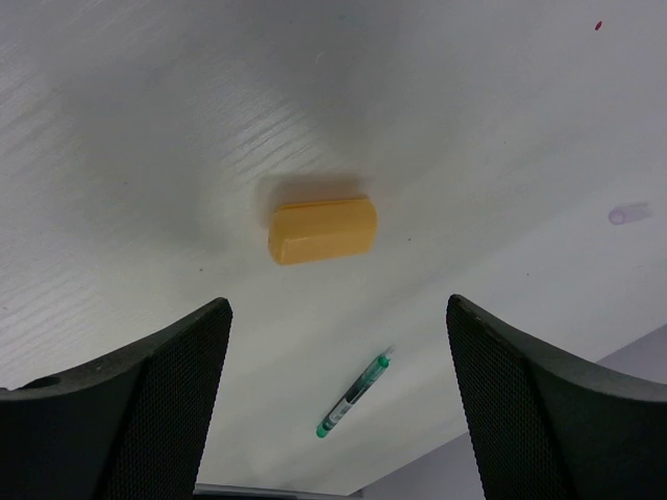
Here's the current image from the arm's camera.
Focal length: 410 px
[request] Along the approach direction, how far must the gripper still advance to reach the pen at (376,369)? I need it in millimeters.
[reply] About 39 mm.
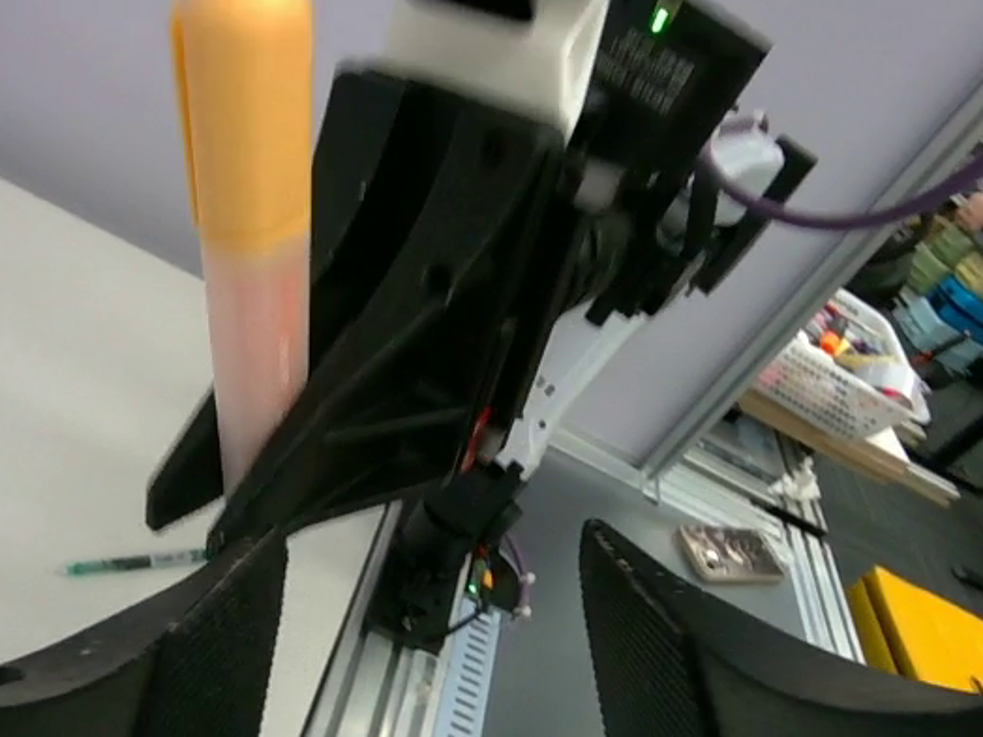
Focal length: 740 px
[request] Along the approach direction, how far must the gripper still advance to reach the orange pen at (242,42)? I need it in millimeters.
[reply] About 35 mm.
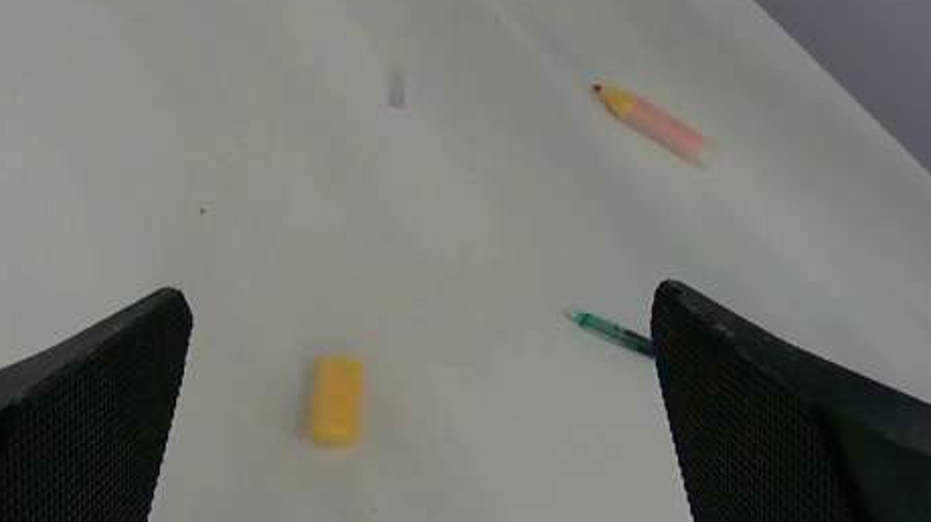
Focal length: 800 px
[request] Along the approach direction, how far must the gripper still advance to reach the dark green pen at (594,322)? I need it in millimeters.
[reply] About 155 mm.
